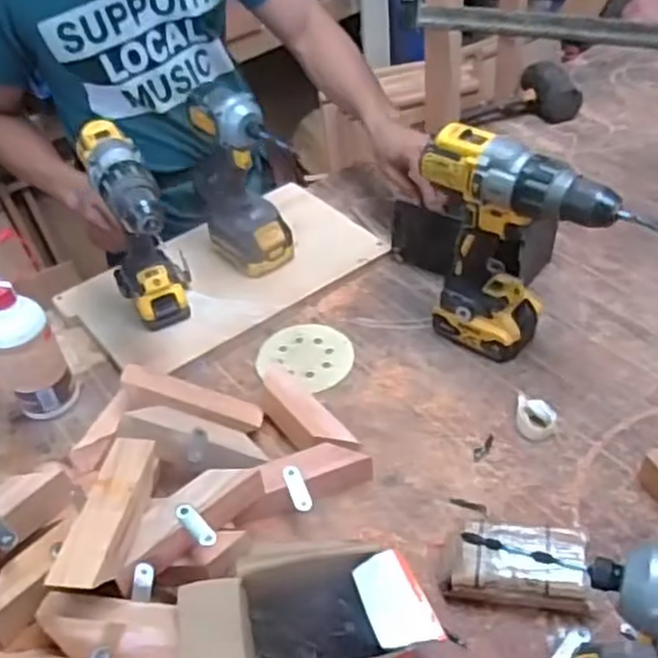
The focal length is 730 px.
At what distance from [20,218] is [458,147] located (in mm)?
1530

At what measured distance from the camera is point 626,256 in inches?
39.82

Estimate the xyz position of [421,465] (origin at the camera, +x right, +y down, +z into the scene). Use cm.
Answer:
(9.9, 14.8, 78.0)

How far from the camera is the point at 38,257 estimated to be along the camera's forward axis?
1.993 m

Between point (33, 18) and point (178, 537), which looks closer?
point (178, 537)

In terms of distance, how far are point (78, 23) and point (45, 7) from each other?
0.152 feet

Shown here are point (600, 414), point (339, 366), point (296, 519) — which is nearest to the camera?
point (296, 519)

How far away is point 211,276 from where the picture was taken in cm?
103.7

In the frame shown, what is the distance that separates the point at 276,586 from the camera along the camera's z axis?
0.634m

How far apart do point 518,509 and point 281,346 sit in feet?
1.181

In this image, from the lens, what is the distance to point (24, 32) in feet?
3.278

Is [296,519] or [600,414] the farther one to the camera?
[600,414]

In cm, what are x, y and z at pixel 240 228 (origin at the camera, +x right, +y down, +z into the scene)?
(-12.2, -13.6, 99.7)

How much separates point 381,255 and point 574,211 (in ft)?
1.207

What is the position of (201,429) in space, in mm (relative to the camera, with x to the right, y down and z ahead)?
(-135, 106, 759)

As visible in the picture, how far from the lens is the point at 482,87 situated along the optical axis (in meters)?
1.309

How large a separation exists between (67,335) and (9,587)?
0.451 meters

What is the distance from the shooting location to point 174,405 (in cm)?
79.3

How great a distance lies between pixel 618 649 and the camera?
0.549m

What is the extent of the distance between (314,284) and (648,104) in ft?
2.414

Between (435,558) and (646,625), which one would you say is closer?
(646,625)

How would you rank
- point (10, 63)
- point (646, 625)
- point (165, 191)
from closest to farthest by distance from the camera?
1. point (646, 625)
2. point (10, 63)
3. point (165, 191)

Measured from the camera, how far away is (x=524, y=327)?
0.870m
